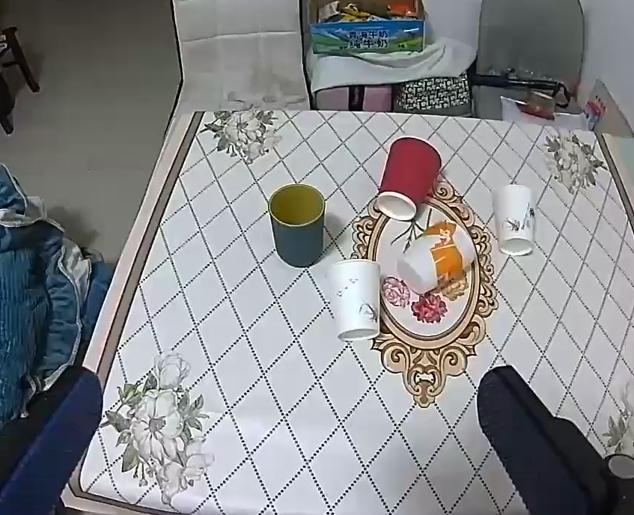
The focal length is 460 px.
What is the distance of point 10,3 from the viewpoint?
10.135ft

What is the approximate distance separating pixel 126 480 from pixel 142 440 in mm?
57

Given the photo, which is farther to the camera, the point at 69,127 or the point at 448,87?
the point at 69,127

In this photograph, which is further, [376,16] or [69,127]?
[69,127]

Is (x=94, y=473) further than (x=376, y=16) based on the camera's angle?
No

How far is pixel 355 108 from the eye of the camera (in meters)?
1.357

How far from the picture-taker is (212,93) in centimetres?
137.8

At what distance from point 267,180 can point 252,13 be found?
0.810 metres

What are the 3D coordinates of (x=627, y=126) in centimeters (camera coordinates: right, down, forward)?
(93.1, -37.0, 109.5)

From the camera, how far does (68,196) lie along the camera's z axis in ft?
5.596

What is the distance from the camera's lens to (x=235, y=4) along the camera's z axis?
123.1 cm

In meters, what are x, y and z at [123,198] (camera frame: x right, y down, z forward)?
(-0.766, -0.229, 1.691)

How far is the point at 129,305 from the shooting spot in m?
0.618

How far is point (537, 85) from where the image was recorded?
1318 millimetres

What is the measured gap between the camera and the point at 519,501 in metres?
0.464

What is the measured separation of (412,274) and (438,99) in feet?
2.973

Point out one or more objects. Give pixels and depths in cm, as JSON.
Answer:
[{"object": "patterned table", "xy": [284, 400], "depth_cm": 54.6}, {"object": "red cup", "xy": [406, 177], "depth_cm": 66.3}, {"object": "white chair", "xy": [236, 25], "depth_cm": 128.0}]

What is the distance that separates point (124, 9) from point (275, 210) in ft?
9.792
